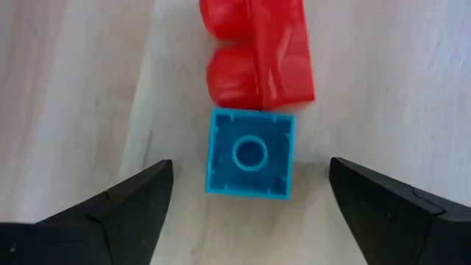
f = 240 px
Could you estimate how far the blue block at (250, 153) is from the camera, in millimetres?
Looks like 95 millimetres.
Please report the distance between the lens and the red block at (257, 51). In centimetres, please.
About 8.7 centimetres.
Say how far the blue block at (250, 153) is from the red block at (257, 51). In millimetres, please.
Just about 39 millimetres.
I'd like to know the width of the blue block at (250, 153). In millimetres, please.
Somewhere near 32 millimetres.
